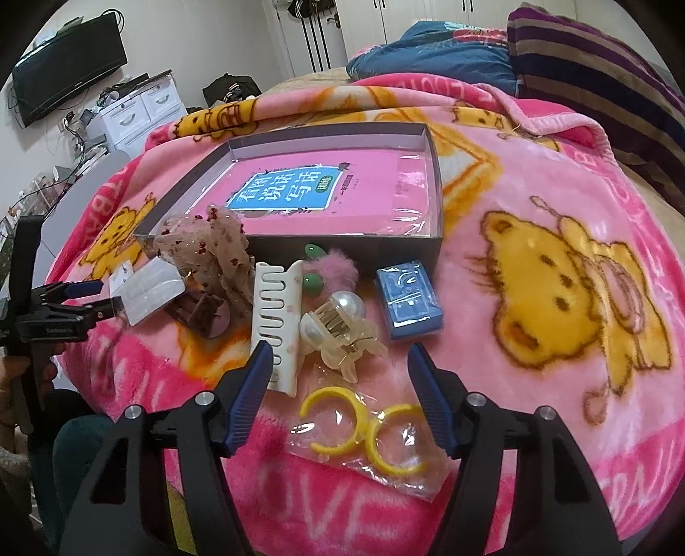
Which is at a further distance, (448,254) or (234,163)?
(234,163)

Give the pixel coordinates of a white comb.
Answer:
(278, 325)

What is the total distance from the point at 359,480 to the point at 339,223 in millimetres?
193

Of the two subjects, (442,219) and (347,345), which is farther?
(442,219)

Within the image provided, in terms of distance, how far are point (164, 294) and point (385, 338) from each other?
0.571 feet

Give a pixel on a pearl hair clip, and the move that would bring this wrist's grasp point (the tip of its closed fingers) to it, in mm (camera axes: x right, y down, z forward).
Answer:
[338, 329], offset (-2, -12, 3)

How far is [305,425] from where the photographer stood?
0.424 ft

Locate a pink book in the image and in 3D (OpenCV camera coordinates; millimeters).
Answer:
[300, 193], at (-43, -93, 261)

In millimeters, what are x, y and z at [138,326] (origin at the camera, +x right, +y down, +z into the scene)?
(-186, 41, 186)

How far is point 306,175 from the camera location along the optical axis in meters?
0.281

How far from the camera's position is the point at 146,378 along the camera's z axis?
0.519 feet

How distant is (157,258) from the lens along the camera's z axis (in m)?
0.183

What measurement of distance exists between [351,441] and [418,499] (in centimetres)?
4.9

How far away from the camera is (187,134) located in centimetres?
43.6

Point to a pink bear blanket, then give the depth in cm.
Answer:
(557,214), 19.3 cm

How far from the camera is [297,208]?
0.248 meters

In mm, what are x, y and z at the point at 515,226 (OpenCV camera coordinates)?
(157, -51, 195)

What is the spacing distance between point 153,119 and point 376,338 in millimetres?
1639

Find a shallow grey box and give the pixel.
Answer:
(433, 171)

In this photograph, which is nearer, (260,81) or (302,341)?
(302,341)

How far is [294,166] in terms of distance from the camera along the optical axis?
31.2cm

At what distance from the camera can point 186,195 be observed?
0.292m

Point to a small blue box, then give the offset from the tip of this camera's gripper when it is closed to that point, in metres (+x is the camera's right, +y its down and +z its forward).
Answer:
(409, 306), offset (0.036, -0.024, 0.009)
